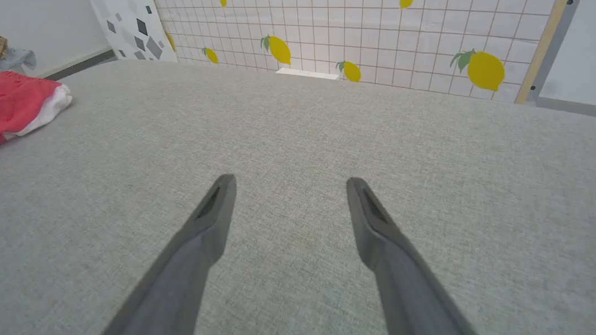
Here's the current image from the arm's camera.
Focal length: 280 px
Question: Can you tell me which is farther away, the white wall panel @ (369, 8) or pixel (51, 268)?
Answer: The white wall panel @ (369, 8)

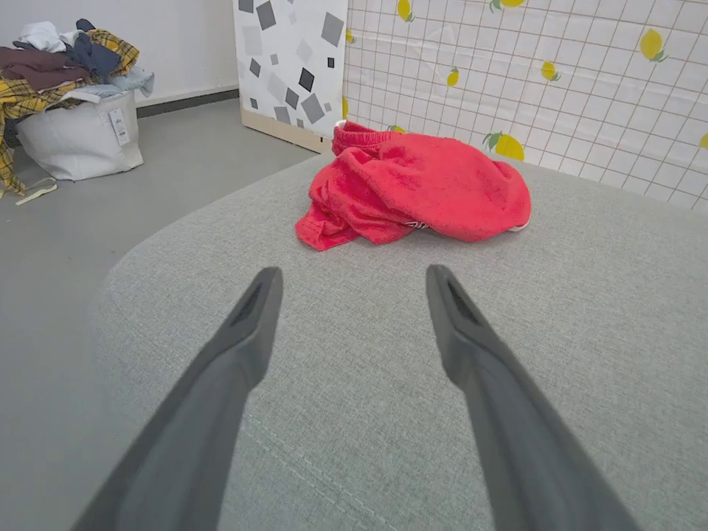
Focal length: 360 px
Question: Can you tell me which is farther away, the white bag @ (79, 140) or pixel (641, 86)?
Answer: The white bag @ (79, 140)

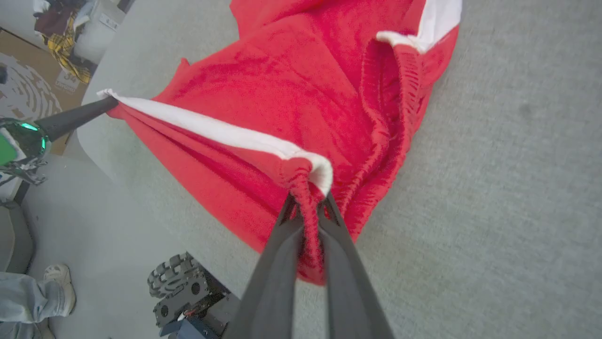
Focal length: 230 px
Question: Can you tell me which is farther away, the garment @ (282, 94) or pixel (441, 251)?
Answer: The garment @ (282, 94)

